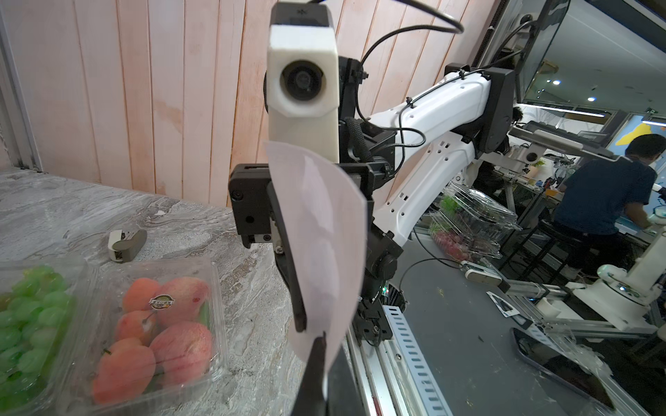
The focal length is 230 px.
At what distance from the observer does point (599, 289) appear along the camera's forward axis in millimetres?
705

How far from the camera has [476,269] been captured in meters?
0.647

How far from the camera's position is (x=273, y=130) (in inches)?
5.26

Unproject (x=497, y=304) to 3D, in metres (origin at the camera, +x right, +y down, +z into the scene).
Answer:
(0.427, 0.216, 0.584)

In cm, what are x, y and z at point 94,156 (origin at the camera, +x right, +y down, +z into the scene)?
(-56.4, -12.8, 56.5)

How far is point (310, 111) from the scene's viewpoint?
0.397 ft

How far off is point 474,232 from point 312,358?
2.368 ft

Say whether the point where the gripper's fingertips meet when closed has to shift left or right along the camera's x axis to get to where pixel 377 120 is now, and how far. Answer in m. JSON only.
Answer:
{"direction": "right", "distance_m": 0.072}

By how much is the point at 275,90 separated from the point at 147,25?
1.907 feet

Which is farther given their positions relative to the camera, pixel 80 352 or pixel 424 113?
pixel 424 113

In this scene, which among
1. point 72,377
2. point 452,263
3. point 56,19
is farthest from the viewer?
point 452,263

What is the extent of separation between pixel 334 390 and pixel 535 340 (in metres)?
0.658

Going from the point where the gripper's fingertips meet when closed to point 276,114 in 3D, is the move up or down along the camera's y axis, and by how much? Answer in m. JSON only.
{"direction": "up", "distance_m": 0.100}

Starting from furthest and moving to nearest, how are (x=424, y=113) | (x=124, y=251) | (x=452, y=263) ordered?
(x=452, y=263)
(x=124, y=251)
(x=424, y=113)

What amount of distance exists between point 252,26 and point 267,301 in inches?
21.07

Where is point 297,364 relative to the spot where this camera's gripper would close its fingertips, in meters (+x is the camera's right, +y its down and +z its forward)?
(-0.041, 0.150, 0.234)

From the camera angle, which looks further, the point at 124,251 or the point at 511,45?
the point at 511,45

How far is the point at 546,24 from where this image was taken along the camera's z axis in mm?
469

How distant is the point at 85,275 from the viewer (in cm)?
28.6

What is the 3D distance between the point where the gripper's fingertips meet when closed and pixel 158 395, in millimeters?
236

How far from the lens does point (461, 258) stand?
2.244 ft

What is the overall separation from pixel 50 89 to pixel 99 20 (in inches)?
7.11

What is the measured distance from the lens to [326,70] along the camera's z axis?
10.9 centimetres

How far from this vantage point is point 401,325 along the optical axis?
0.440 metres

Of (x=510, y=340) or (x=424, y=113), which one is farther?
(x=510, y=340)

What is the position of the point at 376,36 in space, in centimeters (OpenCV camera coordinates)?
(11.7, -38.8, 54.9)

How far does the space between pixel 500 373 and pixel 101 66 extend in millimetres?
970
